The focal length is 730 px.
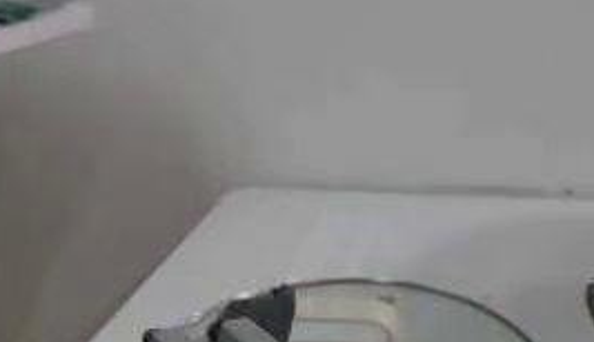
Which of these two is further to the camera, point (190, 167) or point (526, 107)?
point (190, 167)

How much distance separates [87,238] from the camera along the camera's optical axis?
0.898 meters

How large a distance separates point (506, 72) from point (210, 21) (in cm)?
30.4

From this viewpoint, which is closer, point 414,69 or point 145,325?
point 145,325

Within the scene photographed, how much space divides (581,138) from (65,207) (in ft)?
1.910

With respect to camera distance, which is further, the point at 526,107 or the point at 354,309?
the point at 526,107

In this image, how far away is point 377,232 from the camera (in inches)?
26.81

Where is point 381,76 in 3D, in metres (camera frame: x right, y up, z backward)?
(0.086, 0.095, -0.731)

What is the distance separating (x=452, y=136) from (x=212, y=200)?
27.8cm

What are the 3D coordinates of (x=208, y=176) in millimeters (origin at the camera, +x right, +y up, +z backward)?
(-94, -5, -827)

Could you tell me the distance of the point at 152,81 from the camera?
31.58 inches

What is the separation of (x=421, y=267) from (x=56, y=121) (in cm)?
45.9

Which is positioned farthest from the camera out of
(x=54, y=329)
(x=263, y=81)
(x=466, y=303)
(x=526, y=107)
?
(x=54, y=329)

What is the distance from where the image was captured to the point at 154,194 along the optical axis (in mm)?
853

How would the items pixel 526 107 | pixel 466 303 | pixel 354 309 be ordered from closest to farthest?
pixel 354 309
pixel 466 303
pixel 526 107

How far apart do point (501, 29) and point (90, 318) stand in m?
0.601

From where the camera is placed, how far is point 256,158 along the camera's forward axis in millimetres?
803

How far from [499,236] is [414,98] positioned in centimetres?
16.8

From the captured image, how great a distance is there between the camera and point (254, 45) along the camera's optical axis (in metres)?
0.756

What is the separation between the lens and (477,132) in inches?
28.52

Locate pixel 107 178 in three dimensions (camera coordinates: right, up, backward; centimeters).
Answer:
(-20.8, -0.7, -86.1)

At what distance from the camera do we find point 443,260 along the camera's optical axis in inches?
24.41

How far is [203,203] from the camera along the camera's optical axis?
2.755 ft
